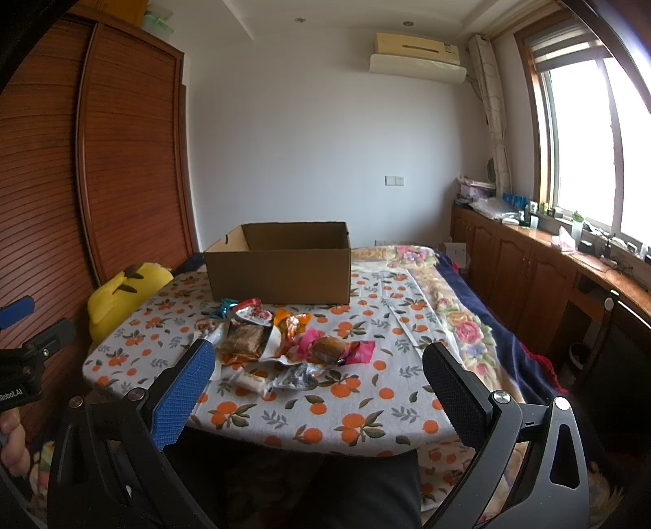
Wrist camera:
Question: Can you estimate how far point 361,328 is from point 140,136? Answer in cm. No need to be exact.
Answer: Close to 121cm.

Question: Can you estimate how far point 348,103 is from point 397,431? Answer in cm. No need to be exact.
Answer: Close to 227cm.

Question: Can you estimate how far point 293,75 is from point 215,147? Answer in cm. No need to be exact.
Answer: Close to 98cm.

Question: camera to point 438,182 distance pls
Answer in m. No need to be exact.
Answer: Point 438,182 sits about 2.02m away.

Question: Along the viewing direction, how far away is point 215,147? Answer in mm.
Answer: Its depth is about 2019mm.

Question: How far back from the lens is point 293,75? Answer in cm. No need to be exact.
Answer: Roughly 173cm.

